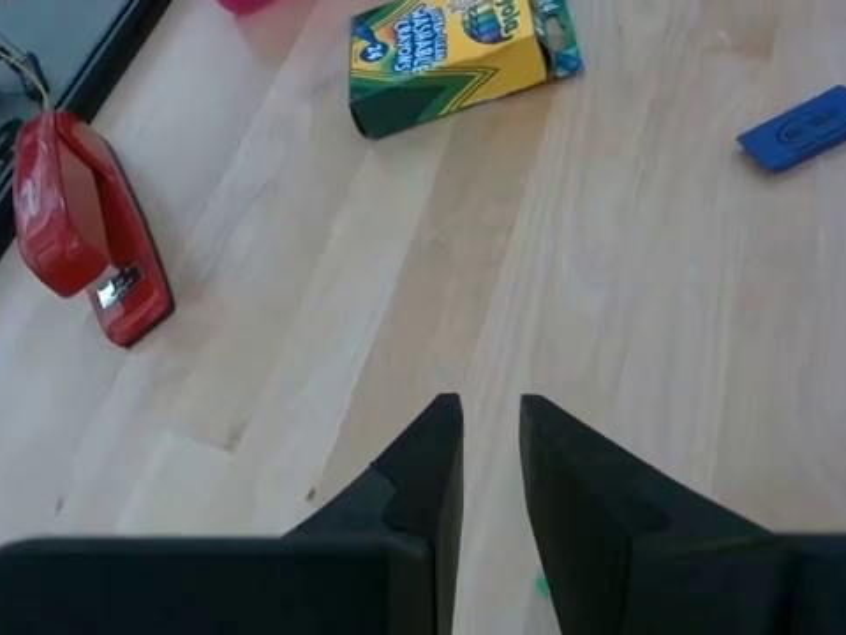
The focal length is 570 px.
1. Is the red stapler or the small blue eraser located farther from the gripper's fingertips?
The red stapler.
2. Toward the small blue eraser: must the green-yellow crayon box at x=445, y=53 shift left or right in the frame?
Right.
3. To land on the green-yellow crayon box at x=445, y=53, should the red stapler move up or down on screen?
Up.
4. Is 0.1 metres forward too short, in the sense that the gripper's fingertips would stop short of the green-yellow crayon box at x=445, y=53? Answer yes or no.
Yes.
